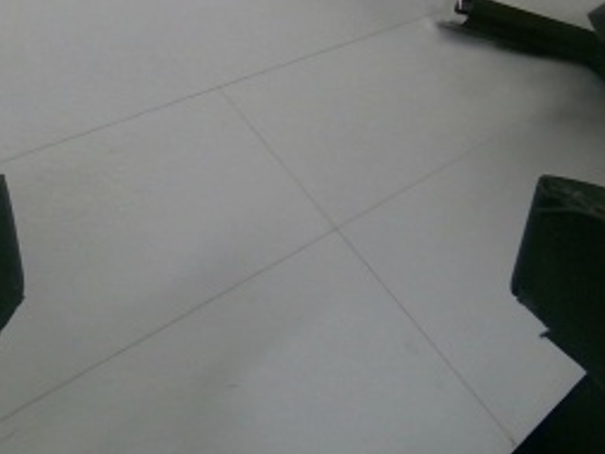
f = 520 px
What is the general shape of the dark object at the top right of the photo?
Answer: It is long and narrow, like a bar.
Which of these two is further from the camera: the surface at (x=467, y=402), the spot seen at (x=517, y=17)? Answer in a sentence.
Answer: The more distant is the spot seen at (x=517, y=17).
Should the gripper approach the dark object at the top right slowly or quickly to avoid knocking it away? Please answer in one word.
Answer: Slowly
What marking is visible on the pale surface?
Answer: Thin, dark straight lines cross the surface and divide it into large sections.
